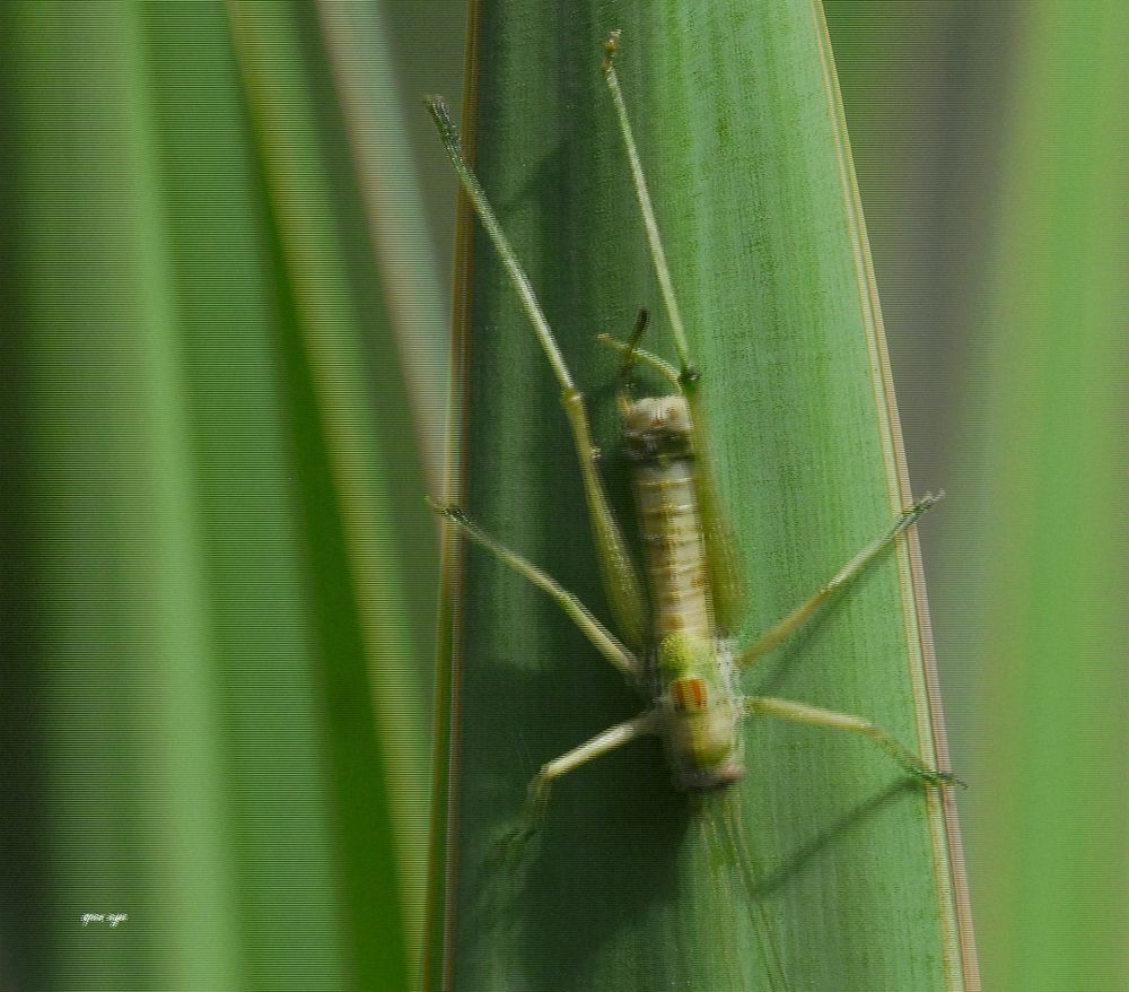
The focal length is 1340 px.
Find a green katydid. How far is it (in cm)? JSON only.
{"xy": [671, 546], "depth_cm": 4.7}
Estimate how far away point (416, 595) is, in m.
0.048
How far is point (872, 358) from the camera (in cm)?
3.9
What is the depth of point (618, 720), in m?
0.045
